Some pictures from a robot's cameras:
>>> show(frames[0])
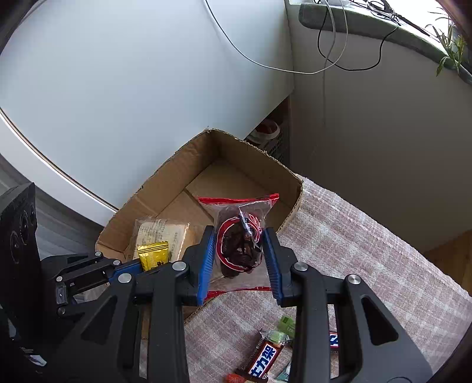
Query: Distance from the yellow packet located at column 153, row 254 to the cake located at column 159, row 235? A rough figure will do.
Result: 0.07 m
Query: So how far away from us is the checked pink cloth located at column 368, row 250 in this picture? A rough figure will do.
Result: 0.18 m
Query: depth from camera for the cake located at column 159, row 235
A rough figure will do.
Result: 0.20 m
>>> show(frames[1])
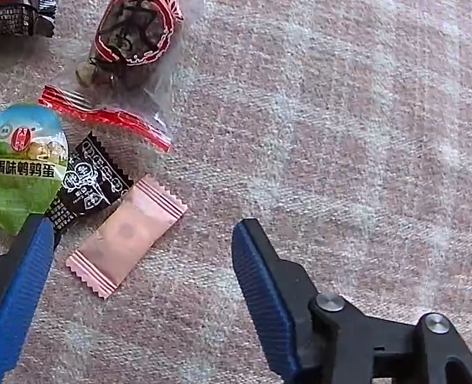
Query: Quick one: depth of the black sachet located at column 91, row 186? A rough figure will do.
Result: 0.14 m
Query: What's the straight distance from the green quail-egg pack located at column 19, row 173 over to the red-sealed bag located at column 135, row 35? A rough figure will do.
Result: 0.07 m
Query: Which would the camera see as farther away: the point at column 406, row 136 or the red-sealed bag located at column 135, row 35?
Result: the point at column 406, row 136
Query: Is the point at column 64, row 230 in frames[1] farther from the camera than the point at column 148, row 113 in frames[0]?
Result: no
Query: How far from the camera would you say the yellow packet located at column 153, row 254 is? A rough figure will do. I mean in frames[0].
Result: 0.13 m
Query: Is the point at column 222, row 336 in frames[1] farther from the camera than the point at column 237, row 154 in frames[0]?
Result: no
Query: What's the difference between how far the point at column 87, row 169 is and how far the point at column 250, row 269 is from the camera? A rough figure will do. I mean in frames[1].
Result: 0.04 m
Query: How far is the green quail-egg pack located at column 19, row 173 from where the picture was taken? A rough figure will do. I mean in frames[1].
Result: 0.13 m
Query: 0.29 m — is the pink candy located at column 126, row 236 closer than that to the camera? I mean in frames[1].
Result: yes
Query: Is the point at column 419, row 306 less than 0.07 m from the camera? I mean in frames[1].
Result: no
